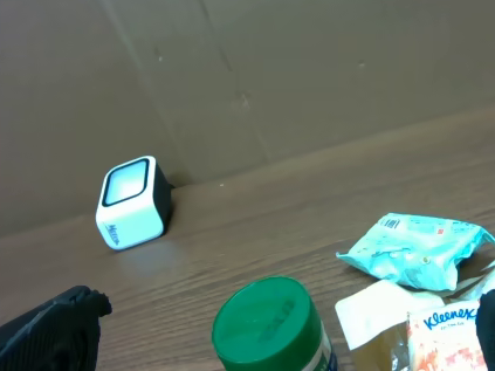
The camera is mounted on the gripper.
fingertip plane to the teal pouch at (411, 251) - 18.6 centimeters
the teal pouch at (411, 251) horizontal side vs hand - right
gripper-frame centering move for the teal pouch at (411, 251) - right 9.3 centimeters, down 12.2 centimeters
